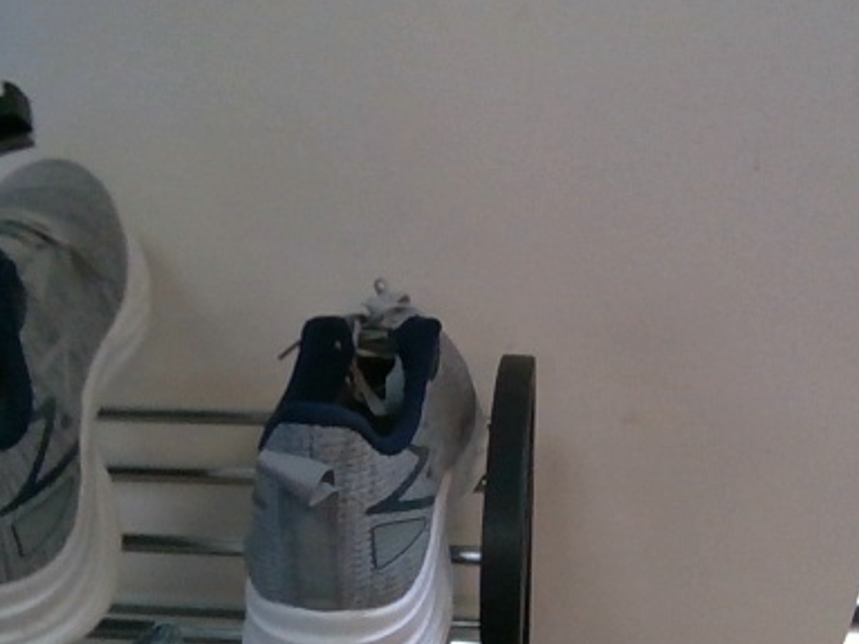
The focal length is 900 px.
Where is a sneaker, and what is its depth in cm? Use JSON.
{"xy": [373, 434], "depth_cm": 31.6}
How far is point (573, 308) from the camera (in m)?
0.505
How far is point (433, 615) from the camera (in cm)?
35.4
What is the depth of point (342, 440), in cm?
30.5
